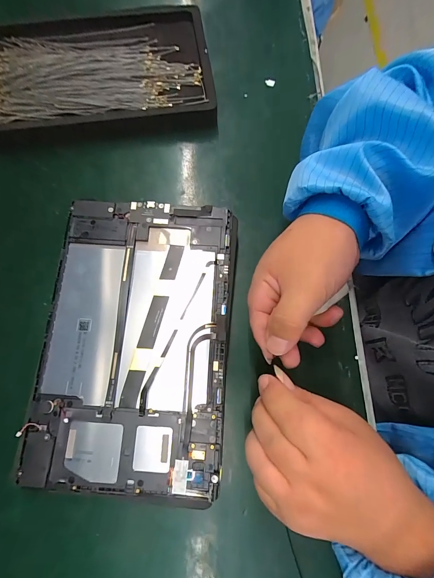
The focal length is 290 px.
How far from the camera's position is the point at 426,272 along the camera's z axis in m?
0.219

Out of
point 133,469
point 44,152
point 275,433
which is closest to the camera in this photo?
point 275,433

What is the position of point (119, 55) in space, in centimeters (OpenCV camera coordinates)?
(-11.1, -26.1, 33.7)

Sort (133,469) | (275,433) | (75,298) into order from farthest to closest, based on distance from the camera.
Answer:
(75,298)
(133,469)
(275,433)

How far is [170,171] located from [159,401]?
0.236 m

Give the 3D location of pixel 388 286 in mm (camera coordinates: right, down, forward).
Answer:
(164, -1, 280)

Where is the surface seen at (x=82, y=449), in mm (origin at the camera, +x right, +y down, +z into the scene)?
(-103, 124, 211)

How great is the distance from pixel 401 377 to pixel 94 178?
1.179 ft

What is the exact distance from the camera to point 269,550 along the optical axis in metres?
0.213

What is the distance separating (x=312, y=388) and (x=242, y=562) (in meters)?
0.148

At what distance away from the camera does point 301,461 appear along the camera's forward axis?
0.157 m

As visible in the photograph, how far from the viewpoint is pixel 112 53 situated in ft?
1.106

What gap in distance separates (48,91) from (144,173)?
0.440 feet

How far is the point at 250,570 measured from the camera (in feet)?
0.690

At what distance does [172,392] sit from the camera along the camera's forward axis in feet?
0.739

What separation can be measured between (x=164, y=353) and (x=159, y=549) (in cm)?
15.1

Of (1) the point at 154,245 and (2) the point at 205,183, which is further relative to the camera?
(2) the point at 205,183

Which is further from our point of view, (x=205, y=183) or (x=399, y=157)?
(x=205, y=183)

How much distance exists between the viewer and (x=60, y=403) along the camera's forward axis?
218 millimetres

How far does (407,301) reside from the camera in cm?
25.9

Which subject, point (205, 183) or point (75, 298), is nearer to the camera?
point (75, 298)

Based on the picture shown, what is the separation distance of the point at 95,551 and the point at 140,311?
192 mm

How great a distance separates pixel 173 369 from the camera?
230mm
